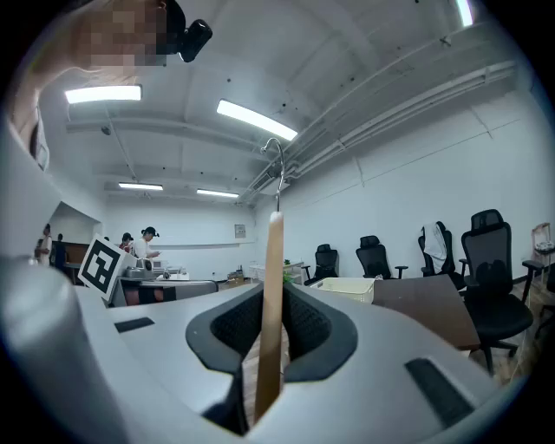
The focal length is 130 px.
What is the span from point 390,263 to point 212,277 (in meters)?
5.170

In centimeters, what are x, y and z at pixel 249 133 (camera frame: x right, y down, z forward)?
(-61.4, -192.0, 257.3)

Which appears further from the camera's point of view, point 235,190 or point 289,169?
point 235,190

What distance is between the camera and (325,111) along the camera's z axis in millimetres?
1586

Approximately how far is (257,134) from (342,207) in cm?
246.1

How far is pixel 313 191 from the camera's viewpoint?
3.237m

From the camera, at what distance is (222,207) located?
497.9 centimetres

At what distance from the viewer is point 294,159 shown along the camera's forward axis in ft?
10.069

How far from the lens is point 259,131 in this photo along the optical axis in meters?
2.546

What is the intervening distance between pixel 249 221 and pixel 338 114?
191.13 inches

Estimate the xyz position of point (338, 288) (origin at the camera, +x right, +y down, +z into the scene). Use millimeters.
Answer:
(468, 518, 873)

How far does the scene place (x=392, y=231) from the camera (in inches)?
68.99

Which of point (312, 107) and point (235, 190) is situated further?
point (235, 190)

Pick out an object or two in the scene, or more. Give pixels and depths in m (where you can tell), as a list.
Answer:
- hanger (273, 287)
- container (348, 287): 0.816 m

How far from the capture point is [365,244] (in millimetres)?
1962

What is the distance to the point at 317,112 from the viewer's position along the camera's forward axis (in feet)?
7.422

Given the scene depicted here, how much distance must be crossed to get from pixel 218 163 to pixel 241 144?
93.3 centimetres

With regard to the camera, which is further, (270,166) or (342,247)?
(270,166)
